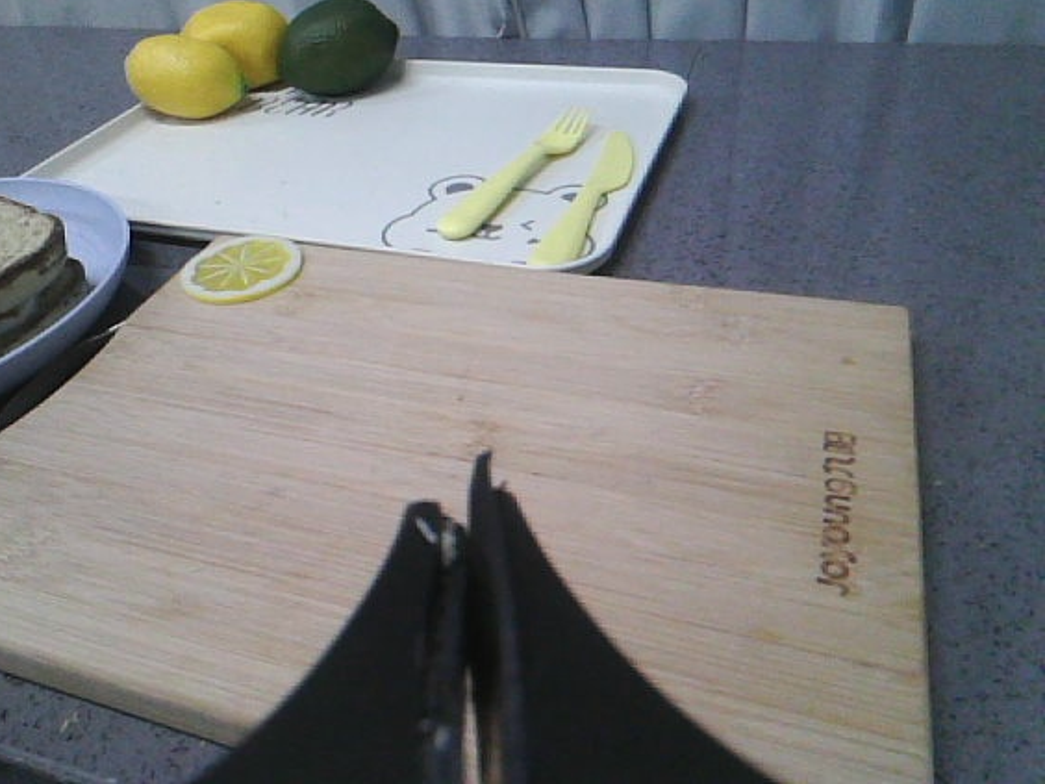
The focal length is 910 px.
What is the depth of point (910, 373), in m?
0.338
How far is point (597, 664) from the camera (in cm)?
7.6
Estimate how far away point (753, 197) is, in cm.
49.7
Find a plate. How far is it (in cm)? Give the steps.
Pixel: (360, 173)
Endpoints: (70, 144), (650, 171)
Size in pixels = √((650 − 70)² + (171 − 144)²) = 581 px
Real size ≈ 38.0 cm
Distance = focal length × real size ÷ size in pixels = 910 × 38.0 ÷ 581 = 59.5 cm
